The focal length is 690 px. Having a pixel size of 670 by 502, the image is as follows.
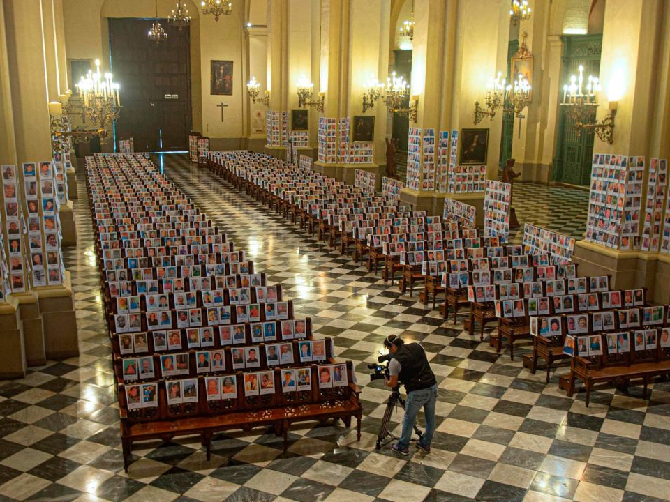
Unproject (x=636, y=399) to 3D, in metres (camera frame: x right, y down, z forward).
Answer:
(4.08, 2.02, 9.50)

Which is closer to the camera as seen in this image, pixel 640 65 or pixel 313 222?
pixel 640 65

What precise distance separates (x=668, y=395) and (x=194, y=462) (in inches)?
255

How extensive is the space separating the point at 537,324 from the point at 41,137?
25.6 feet

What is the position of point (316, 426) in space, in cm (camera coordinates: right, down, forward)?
(-23, 217, 858)

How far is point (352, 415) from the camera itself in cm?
858

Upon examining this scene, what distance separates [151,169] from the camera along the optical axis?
25107 millimetres

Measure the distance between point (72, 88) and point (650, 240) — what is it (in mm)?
34209

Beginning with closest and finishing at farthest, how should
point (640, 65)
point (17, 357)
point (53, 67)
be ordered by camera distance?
point (17, 357) → point (640, 65) → point (53, 67)

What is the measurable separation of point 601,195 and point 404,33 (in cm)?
2781

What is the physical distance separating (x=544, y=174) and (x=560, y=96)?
3375mm

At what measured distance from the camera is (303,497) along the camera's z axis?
7045mm

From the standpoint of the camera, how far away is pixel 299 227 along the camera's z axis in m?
20.7

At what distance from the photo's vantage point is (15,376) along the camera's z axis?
9.83 meters

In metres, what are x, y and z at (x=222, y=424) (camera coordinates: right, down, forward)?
(-1.25, 1.94, 7.72)

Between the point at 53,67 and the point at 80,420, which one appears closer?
the point at 80,420

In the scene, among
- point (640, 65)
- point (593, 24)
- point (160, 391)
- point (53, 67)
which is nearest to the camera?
point (160, 391)

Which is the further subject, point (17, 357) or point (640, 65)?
point (640, 65)

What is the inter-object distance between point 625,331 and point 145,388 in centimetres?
653

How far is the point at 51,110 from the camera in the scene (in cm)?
1645

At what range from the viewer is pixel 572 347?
9.40m

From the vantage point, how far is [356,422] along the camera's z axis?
336 inches

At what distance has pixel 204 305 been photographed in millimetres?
10560
